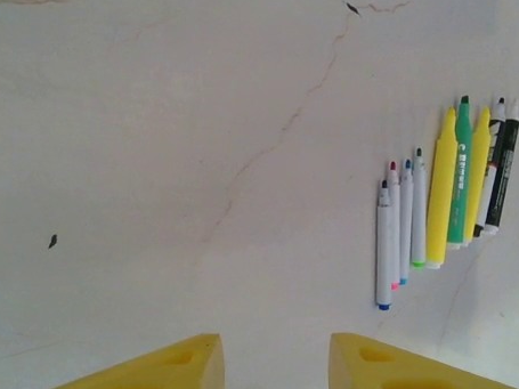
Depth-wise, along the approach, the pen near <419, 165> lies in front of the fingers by two hundred twenty-eight millimetres.
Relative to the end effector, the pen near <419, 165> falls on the right.
